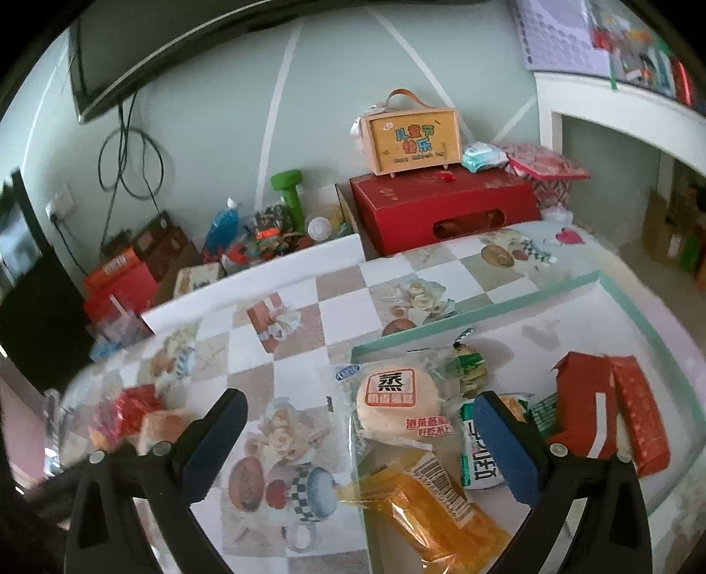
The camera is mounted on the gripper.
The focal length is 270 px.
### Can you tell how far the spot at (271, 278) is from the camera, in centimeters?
37.7 cm

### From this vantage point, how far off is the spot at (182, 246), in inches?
22.6 in

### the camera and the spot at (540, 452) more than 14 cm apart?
No

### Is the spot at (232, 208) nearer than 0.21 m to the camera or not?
No

